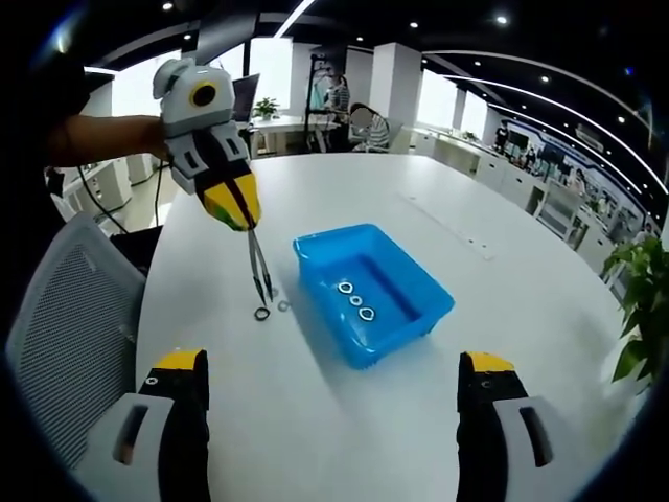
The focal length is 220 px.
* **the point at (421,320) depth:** 7.4 inches
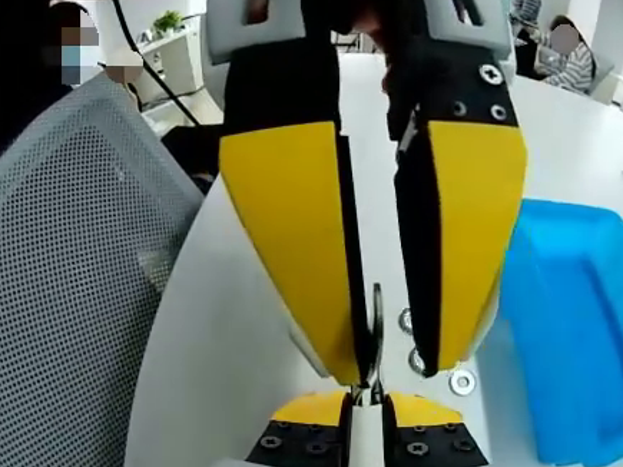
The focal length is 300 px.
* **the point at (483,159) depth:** 1.8 inches
